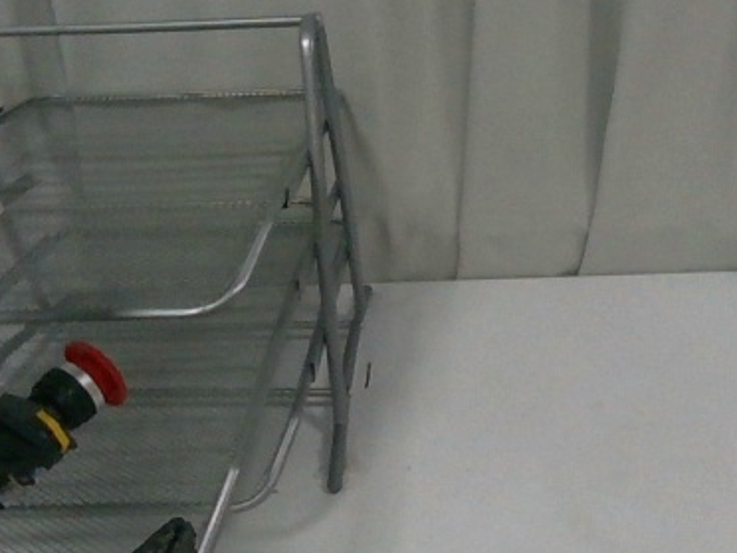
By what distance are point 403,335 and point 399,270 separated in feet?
0.328

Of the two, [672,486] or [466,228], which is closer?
[672,486]

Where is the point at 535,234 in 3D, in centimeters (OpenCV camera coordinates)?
(15.1, -3.7, 70.6)

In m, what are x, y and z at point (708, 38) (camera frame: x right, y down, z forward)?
(0.263, -0.184, 0.608)

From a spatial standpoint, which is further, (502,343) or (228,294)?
(502,343)

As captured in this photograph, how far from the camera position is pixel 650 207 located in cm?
67.8

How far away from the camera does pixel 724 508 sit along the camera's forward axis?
1.487 feet

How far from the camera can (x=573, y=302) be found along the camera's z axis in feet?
2.249

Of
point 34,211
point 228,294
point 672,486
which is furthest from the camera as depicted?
point 34,211

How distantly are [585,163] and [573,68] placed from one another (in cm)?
8.2

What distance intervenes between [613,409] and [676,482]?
0.269ft

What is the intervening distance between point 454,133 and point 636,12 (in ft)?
0.548

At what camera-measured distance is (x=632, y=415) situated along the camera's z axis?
0.542m

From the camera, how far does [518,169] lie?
0.674 meters

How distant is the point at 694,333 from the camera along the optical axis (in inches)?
24.83

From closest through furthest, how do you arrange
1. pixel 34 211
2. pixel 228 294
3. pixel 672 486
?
pixel 228 294, pixel 672 486, pixel 34 211

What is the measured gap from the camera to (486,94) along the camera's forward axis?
2.107ft

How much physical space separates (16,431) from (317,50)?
0.284 meters

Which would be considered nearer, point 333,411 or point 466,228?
point 333,411

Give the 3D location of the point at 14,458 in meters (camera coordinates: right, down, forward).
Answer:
(-0.142, 0.074, 0.321)

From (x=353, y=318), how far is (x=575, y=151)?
0.233 meters

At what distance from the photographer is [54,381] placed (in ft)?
1.152

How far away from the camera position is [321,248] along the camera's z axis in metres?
0.504
